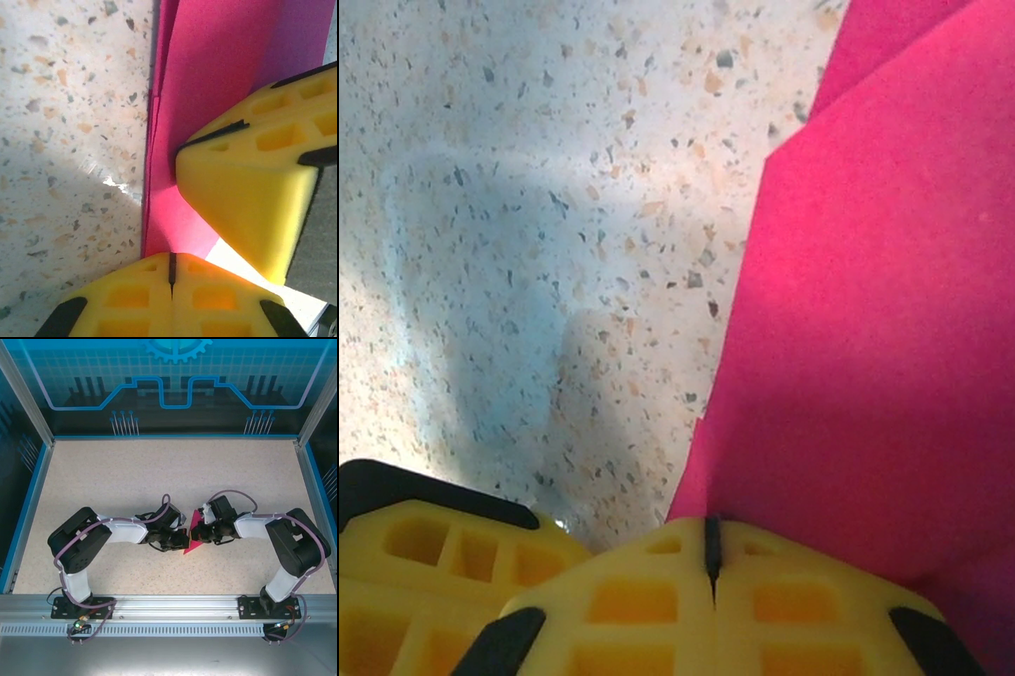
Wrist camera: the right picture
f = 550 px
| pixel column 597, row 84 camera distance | 9 cm |
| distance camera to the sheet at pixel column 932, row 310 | 6 cm |
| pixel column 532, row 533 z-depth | 11 cm |
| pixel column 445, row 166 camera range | 14 cm |
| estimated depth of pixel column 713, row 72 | 8 cm |
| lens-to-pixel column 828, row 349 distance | 7 cm |
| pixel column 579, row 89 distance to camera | 10 cm |
